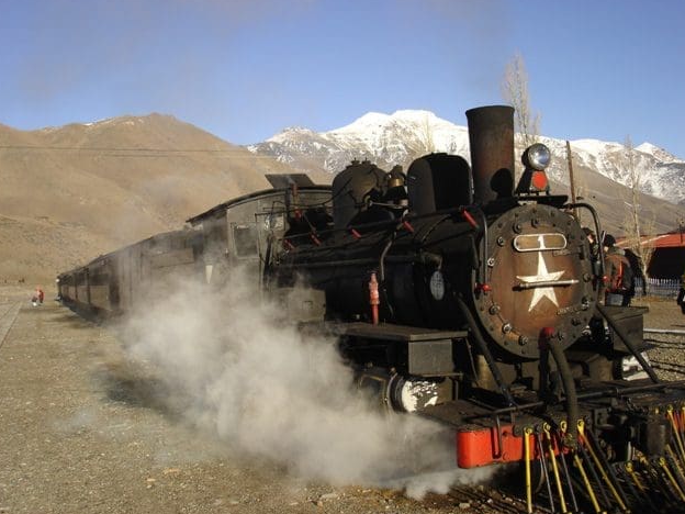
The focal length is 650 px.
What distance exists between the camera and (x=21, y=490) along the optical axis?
5.36 metres

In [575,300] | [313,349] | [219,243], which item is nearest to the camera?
[575,300]

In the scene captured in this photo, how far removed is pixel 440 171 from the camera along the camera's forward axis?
607 centimetres

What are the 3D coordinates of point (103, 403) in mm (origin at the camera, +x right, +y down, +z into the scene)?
(-3197, 1962, 8740)

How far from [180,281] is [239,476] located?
5.43m

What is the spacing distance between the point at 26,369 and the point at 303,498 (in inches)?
364

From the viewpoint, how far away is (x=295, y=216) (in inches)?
330

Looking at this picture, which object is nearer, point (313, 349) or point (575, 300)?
point (575, 300)

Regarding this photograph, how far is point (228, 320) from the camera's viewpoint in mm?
7889

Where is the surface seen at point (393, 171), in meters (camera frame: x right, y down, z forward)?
(0.54, -0.90, 6.88)

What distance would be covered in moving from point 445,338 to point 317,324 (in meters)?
1.68

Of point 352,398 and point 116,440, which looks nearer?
point 352,398

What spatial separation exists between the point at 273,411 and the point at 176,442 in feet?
3.75

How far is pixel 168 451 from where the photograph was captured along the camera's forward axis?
6.28 meters

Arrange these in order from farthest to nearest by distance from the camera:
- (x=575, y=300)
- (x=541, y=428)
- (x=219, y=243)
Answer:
(x=219, y=243) → (x=575, y=300) → (x=541, y=428)

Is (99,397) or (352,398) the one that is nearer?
(352,398)

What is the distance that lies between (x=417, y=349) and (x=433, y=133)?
68.6 ft

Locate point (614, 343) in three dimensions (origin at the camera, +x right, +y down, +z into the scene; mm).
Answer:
(2242, 711, 5379)

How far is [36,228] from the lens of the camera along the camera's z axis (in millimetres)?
67553

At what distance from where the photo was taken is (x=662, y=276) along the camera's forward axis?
33910 millimetres

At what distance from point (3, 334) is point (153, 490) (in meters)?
16.4

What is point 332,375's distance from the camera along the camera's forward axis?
5.91 m

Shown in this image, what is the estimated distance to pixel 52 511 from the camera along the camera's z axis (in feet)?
16.0
